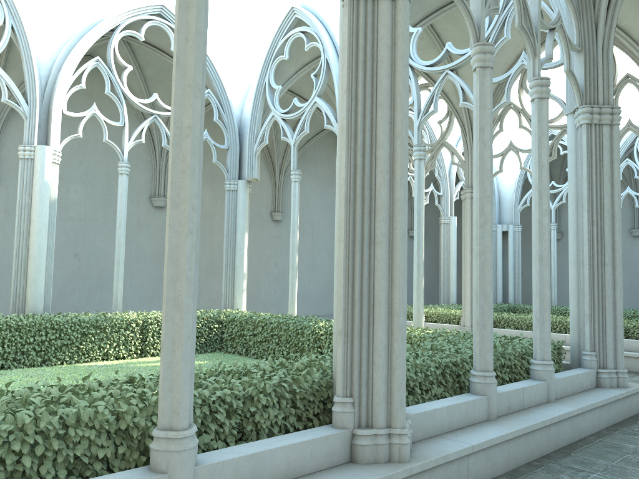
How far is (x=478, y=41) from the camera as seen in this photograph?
565 centimetres

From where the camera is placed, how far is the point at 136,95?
1609cm

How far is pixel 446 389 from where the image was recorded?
5.57m

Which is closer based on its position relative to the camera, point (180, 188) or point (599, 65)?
point (180, 188)

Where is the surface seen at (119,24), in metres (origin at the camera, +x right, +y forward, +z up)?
(-4.25, 11.77, 4.59)

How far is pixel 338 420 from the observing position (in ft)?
13.0

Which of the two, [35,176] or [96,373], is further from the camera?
[35,176]

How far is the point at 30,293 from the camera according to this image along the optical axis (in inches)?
399

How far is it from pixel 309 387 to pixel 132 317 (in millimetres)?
7055

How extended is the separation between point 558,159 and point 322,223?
11106mm

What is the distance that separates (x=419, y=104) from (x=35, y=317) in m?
7.62

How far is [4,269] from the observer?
45.4 feet

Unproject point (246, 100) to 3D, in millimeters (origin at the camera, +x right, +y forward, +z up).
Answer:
(-1935, 14604, 3664)

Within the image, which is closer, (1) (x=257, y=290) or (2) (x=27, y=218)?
(2) (x=27, y=218)

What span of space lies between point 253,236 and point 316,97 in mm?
8326

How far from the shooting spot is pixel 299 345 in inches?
394

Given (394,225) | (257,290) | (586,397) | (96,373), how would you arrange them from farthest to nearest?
(257,290) → (96,373) → (586,397) → (394,225)

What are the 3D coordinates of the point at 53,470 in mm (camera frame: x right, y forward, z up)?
(-1419, 2950, -1233)

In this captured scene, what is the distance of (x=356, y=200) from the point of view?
13.6ft

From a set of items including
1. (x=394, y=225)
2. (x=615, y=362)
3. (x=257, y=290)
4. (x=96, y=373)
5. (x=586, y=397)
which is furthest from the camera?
(x=257, y=290)

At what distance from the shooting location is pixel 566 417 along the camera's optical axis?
18.5 feet

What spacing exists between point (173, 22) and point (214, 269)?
26.3 feet

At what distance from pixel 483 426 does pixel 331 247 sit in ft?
55.4
